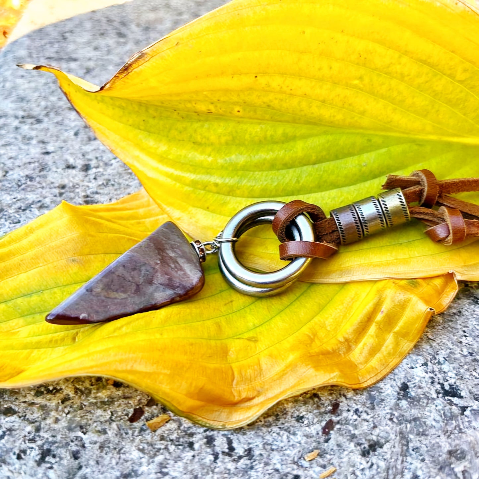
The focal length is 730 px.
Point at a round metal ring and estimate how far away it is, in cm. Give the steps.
Position in the image: (251, 276)
Endpoints: (246, 293), (278, 201)
Apparent span = √((278 − 246)² + (293 − 201)²) = 97 px
Physical span ≈ 2.6 cm
Distance = focal length × physical span ÷ apparent span = 730 × 2.6 ÷ 97 = 19.6 cm
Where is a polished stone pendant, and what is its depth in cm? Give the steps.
Position in the image: (136, 281)
Endpoints: (49, 322), (195, 253)
Apparent span = √((195 − 49)² + (322 − 253)²) = 161 px
Physical span ≈ 4.1 cm
Distance = focal length × physical span ÷ apparent span = 730 × 4.1 ÷ 161 = 18.6 cm
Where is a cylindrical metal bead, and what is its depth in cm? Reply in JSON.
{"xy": [370, 215], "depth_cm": 19.5}
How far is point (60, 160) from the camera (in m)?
0.251
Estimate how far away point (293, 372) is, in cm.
17.8
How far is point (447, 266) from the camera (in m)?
0.193
